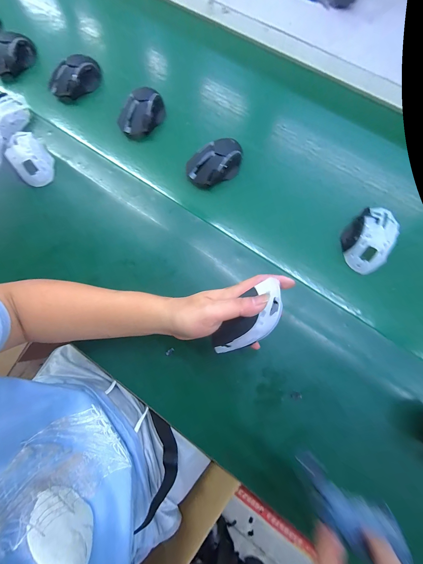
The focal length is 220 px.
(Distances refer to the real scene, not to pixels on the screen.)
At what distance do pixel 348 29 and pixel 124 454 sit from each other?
2.989ft

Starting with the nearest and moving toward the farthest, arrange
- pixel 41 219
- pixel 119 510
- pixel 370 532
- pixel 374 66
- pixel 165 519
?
pixel 370 532 → pixel 119 510 → pixel 165 519 → pixel 41 219 → pixel 374 66

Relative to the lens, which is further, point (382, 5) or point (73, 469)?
point (382, 5)

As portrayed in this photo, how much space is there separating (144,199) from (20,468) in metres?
0.39

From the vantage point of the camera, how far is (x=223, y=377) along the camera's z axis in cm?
35.5

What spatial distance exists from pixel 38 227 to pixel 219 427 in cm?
47.5

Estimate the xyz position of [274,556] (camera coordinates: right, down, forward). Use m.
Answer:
(0.133, 0.580, 0.471)

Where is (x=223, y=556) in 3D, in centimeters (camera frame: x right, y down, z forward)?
(2.6, 57.2, 46.5)

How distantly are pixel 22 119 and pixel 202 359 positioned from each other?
0.57 meters

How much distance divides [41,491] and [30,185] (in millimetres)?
475

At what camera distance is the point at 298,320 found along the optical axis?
36.1 cm

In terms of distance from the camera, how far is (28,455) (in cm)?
23.1

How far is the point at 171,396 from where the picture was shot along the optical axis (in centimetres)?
35.8

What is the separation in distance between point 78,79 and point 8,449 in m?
0.62

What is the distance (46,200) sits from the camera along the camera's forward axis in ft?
1.39

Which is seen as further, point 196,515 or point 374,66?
point 374,66

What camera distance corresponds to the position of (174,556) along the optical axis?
352 millimetres

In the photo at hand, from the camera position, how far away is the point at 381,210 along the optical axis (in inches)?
15.09

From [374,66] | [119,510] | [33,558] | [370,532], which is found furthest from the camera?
[374,66]

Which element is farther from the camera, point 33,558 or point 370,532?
point 370,532

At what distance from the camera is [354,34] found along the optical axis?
19.19 inches

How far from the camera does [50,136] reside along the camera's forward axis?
0.44 meters

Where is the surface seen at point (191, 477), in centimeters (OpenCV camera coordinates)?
(-3.5, 33.6, 38.5)
